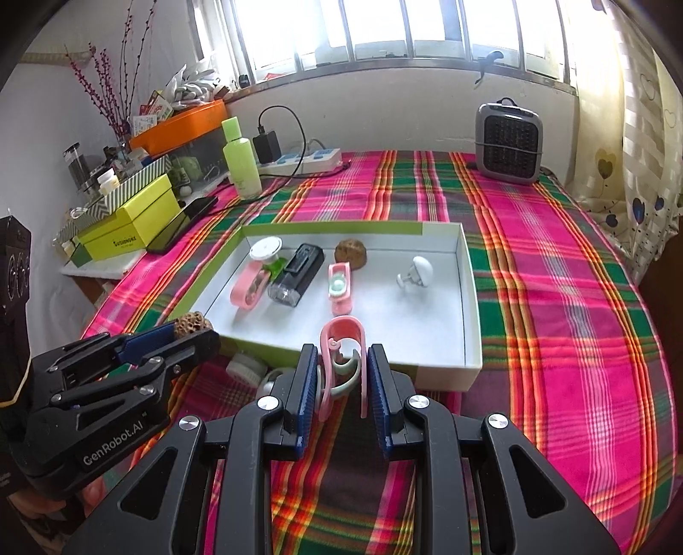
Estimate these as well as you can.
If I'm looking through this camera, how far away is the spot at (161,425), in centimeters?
Roughly 7.9 centimeters.
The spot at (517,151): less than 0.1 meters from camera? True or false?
false
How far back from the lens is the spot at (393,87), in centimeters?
47.6 centimeters from the camera.
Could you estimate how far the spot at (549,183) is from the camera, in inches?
Maybe 13.6 inches.
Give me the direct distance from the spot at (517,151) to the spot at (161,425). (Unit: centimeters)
50.2 centimeters or so.
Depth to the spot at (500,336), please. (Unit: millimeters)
The camera is 173 millimeters from the spot at (500,336).
